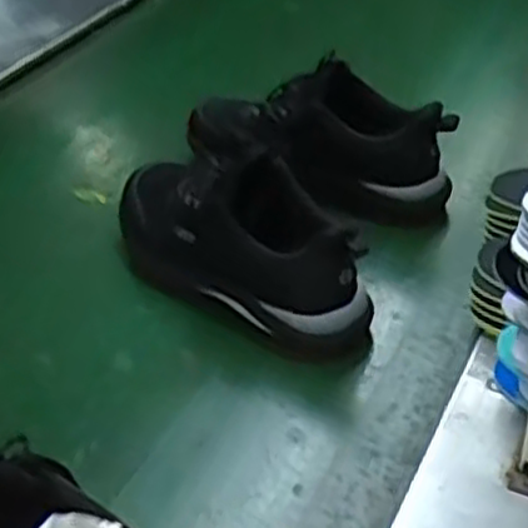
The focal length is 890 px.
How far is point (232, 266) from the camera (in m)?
0.818
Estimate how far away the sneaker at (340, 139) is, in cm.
100.5
